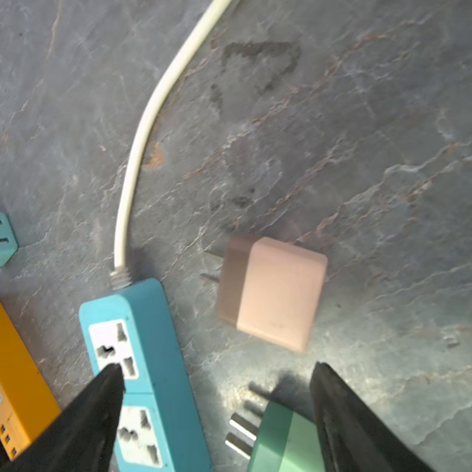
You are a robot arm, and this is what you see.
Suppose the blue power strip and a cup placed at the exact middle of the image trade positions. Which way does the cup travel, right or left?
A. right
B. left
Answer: B
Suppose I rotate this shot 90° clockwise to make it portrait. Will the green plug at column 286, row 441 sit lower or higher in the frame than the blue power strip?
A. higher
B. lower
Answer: B
